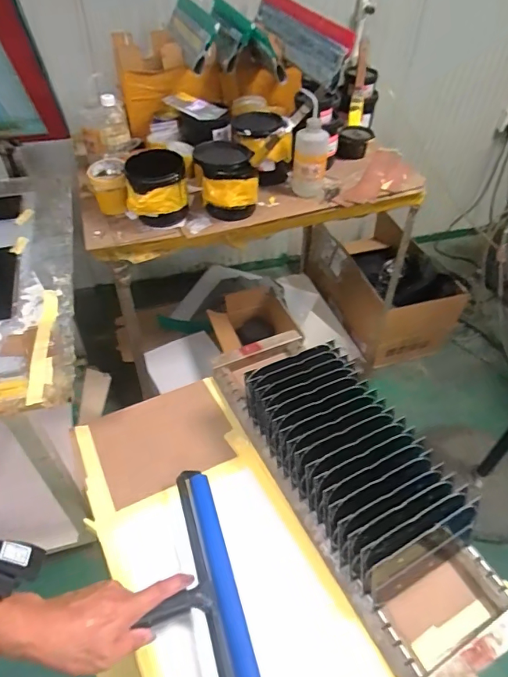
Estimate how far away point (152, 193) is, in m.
0.908
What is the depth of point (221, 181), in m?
0.929
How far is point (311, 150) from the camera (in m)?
0.995
